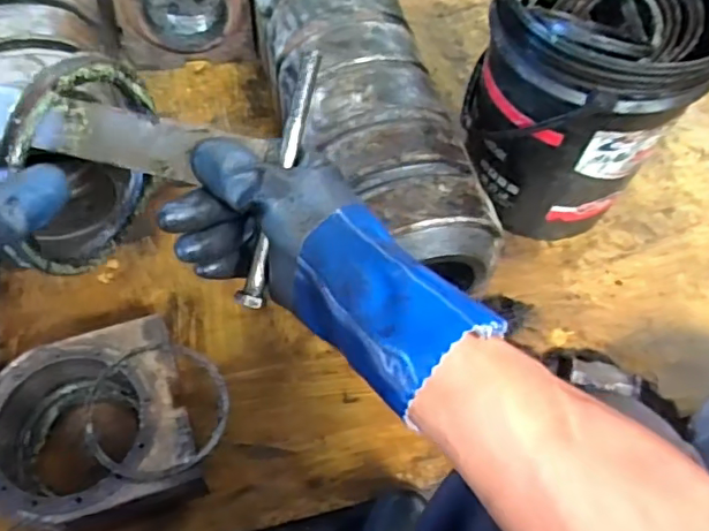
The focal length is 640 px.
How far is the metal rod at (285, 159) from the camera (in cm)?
37.9
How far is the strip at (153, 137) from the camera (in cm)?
40.0
